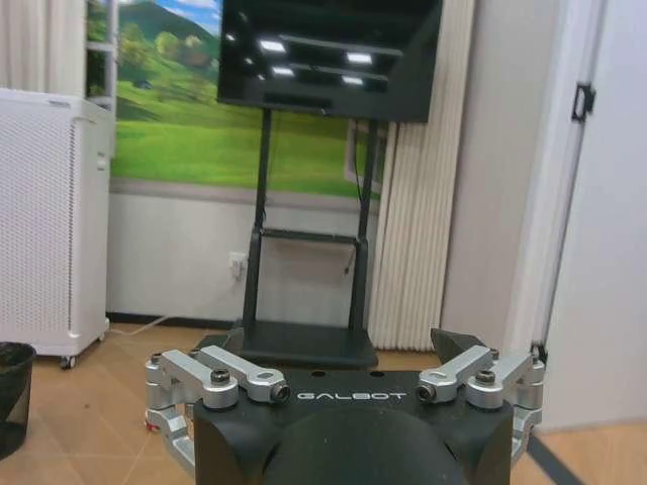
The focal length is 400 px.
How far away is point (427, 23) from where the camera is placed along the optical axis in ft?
5.728

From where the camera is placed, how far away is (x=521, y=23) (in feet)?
5.048

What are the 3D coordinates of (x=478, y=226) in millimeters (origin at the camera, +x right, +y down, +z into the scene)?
(714, -84, 1757)

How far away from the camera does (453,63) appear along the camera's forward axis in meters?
1.889

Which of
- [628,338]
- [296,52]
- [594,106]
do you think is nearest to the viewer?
[594,106]

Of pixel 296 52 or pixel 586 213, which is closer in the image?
pixel 586 213

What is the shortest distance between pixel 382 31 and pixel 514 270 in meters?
1.168

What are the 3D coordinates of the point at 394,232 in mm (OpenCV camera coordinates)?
(380, -63, 1973)

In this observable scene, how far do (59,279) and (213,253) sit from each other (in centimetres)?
72.5

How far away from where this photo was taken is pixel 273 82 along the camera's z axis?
5.764 feet

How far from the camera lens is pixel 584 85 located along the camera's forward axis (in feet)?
4.331

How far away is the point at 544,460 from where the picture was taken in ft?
4.312

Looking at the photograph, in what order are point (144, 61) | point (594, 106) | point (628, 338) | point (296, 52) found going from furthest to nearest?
point (144, 61), point (296, 52), point (628, 338), point (594, 106)

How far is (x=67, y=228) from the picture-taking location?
4.901 feet

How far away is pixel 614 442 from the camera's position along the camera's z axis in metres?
1.452

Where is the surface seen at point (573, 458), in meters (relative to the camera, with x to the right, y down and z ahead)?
(0.871, 0.727, 1.339)

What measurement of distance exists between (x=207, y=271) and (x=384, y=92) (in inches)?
49.24

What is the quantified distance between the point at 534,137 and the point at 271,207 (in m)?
1.224

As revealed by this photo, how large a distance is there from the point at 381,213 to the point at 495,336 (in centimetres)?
77.2

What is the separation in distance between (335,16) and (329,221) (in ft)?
3.129

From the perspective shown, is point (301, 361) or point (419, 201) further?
point (419, 201)

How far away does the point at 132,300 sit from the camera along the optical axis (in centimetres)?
208.8

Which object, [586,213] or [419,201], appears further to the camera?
[419,201]
